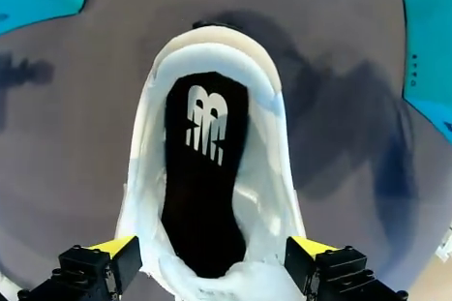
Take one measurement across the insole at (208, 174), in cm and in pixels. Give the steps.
Real size ≈ 5.4 cm
Edges: (166, 174), (236, 175)
Size in the image = sqrt((236 - 166)^2 + (175 - 174)^2) = 70 px
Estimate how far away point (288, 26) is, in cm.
15.4
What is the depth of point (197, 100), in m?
0.14
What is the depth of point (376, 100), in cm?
17.9
